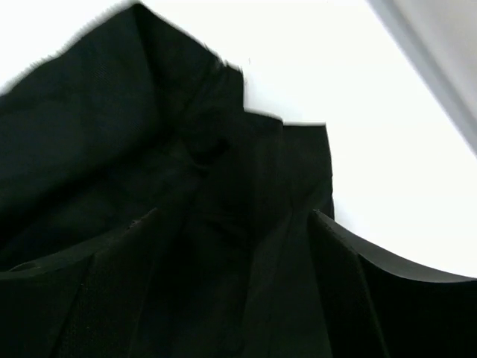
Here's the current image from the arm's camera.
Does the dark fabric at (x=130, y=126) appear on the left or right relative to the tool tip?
left
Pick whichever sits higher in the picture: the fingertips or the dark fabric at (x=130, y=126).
The dark fabric at (x=130, y=126)
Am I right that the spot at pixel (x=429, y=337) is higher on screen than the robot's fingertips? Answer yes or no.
No
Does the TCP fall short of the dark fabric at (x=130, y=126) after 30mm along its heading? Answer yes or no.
Yes
